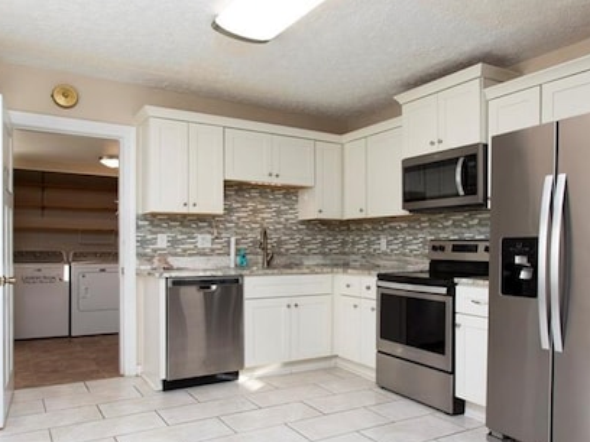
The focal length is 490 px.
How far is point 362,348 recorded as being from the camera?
395cm

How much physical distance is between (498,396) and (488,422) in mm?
173

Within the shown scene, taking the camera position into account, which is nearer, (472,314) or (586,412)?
(586,412)

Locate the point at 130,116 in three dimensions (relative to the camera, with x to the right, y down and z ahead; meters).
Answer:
(-1.36, -0.86, 4.17)

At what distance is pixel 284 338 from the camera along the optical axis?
4067 millimetres

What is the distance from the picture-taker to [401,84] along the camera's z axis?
4.09 metres

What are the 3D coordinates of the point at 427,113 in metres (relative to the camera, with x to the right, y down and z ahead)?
(1.00, -0.80, 3.72)

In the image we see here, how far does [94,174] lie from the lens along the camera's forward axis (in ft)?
24.3

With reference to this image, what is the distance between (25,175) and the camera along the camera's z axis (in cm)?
677

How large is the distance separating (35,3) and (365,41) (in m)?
1.94

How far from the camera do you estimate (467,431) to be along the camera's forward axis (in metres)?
2.79

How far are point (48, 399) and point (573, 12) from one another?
13.6ft

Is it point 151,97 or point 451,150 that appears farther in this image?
point 151,97

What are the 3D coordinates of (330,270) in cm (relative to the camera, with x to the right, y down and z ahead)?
(31, 44, 429)

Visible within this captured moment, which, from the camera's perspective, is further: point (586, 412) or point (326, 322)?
point (326, 322)

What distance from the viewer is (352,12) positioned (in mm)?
2868

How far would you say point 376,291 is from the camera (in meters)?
3.76

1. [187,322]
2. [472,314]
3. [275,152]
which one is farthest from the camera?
[275,152]

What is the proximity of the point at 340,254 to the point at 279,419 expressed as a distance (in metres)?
2.44

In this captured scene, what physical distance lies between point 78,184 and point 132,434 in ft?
17.0

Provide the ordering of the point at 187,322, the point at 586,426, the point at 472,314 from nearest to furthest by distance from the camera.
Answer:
the point at 586,426
the point at 472,314
the point at 187,322

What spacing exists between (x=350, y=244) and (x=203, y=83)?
2.20 meters

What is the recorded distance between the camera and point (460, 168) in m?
3.35
